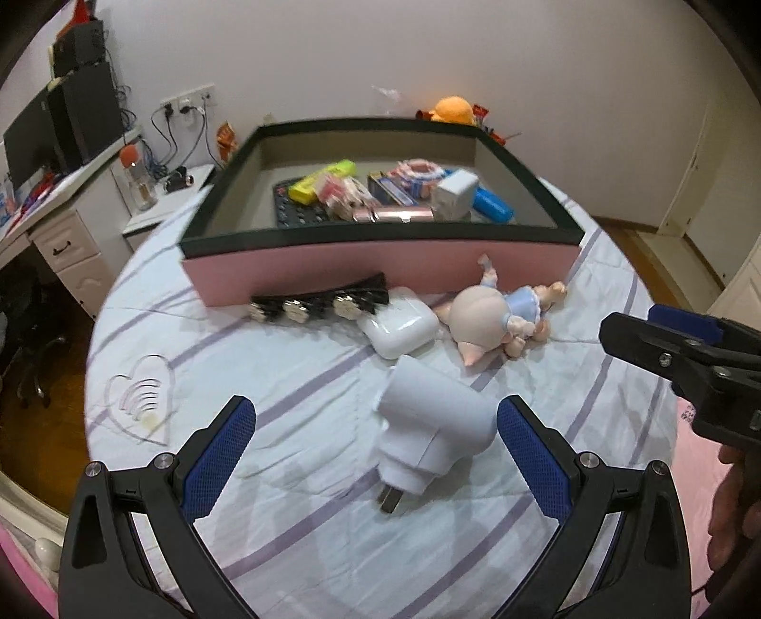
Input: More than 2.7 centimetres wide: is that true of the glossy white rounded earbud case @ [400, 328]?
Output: Yes.
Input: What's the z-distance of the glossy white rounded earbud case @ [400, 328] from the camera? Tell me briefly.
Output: The depth is 16.5 centimetres.
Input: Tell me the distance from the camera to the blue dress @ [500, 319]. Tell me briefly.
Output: Close to 15.6 centimetres.
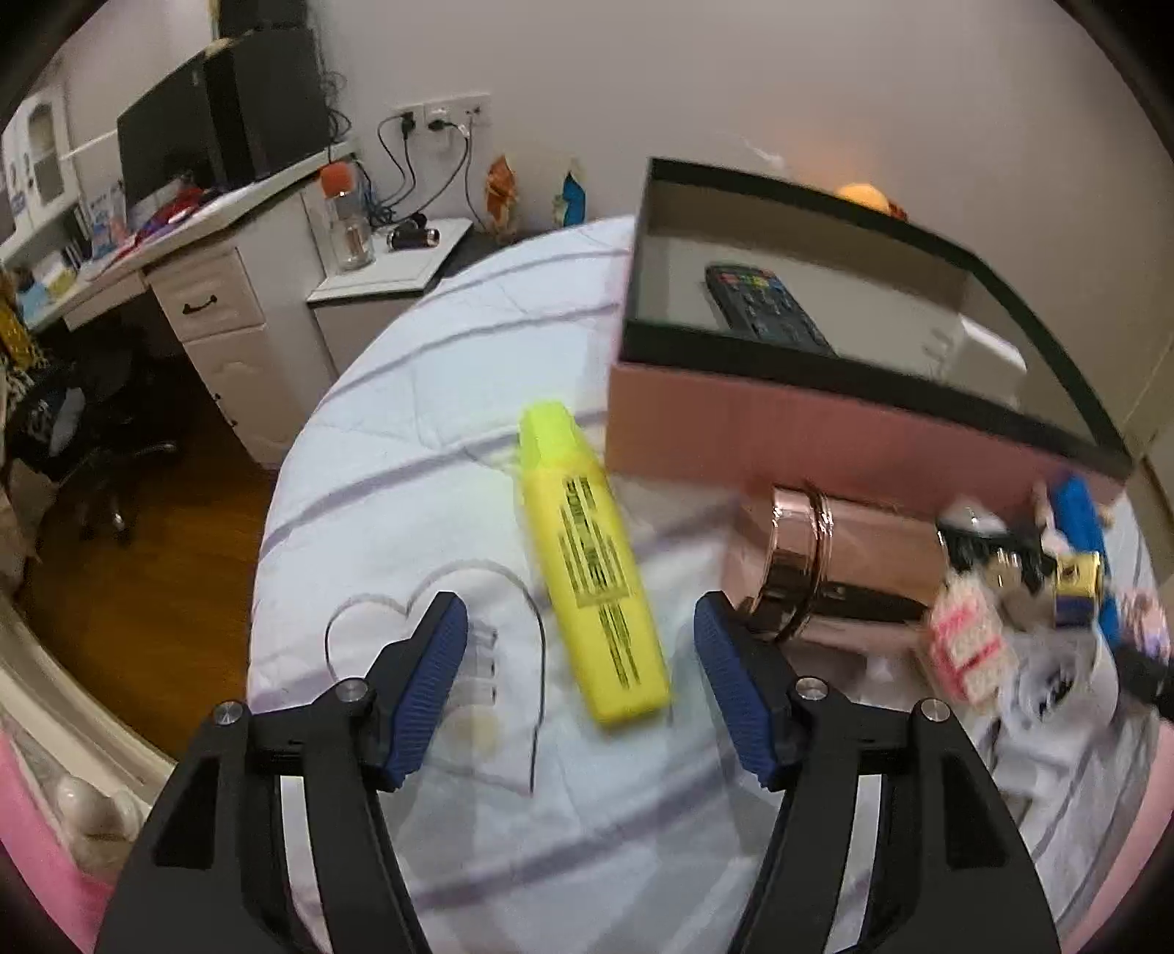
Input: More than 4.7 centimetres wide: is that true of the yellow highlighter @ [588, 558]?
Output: No.
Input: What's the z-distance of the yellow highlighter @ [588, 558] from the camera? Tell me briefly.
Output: The depth is 11.7 centimetres.
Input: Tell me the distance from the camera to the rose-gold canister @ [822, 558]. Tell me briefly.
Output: Close to 9.1 centimetres.
